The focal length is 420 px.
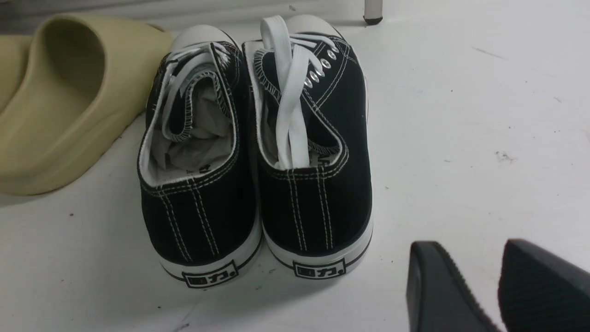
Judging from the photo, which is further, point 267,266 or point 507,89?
point 507,89

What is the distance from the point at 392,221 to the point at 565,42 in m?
0.291

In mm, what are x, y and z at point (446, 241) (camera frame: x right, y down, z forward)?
(95, 45, 263)

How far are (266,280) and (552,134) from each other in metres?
0.244

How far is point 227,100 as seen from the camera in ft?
0.794

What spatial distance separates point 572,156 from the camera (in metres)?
0.303

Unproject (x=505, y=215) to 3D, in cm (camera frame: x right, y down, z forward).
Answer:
(13.7, 2.9, 27.3)

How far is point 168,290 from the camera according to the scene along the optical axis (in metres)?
0.261

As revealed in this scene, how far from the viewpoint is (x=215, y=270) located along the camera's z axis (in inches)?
9.21

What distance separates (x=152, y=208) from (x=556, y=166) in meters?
0.273

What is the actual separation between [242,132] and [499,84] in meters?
0.258

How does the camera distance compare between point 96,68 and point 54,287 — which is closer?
point 54,287

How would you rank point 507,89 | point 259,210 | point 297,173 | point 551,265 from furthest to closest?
point 507,89 > point 259,210 > point 297,173 > point 551,265

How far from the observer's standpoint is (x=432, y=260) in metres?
0.102

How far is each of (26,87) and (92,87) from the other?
5.5cm

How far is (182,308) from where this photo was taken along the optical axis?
25.1 centimetres

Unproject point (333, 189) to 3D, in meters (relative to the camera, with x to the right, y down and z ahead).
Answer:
(0.018, 0.009, 0.199)

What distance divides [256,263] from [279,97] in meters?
0.110

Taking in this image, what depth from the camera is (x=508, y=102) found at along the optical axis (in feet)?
1.169

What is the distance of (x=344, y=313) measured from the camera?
237 millimetres

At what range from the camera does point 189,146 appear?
0.294 meters

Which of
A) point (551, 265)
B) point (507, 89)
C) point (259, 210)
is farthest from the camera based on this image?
point (507, 89)
